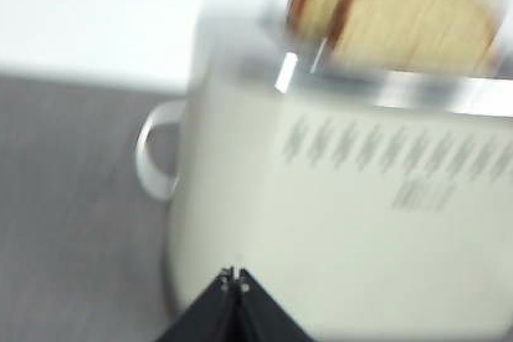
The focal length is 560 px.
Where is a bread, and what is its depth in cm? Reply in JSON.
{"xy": [396, 14], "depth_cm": 31.7}
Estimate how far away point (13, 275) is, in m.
0.392
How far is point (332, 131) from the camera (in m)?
0.289
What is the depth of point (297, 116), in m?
0.285
